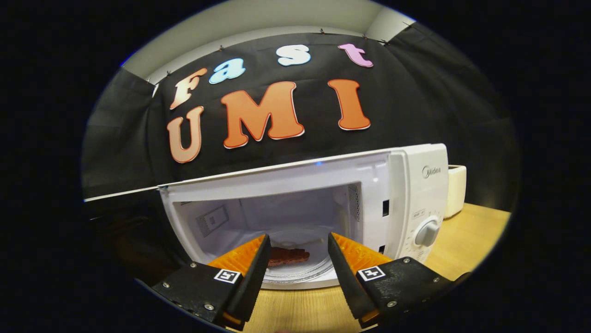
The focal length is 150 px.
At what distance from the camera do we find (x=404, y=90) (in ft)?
1.780

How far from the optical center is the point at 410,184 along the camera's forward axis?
0.374 ft

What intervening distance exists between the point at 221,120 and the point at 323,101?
1.527 ft

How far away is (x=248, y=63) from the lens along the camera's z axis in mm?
551

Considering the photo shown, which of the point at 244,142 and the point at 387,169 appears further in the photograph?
the point at 244,142

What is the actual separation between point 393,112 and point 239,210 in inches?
31.80

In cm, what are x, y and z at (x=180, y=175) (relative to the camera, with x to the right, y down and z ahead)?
(-60.1, 3.3, 58.6)

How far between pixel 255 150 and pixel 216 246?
436mm

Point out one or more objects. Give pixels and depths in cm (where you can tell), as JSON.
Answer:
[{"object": "pale boxy appliance", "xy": [455, 189]}, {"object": "wooden desk", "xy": [471, 236]}, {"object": "glass turntable", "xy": [318, 273]}, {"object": "round knob", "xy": [427, 232]}, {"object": "food", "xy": [288, 255], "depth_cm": 24.8}]

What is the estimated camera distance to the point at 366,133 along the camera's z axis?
0.572 meters

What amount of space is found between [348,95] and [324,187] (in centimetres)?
61.2

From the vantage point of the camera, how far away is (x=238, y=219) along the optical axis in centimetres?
38.0

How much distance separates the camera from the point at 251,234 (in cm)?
36.7

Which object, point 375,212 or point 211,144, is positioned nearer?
point 375,212

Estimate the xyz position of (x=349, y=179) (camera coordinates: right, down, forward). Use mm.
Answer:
(55, 11, 147)

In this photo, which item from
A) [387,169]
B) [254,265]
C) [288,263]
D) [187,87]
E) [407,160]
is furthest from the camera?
[187,87]

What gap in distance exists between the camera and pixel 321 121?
0.572 metres

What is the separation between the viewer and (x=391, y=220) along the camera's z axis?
143mm
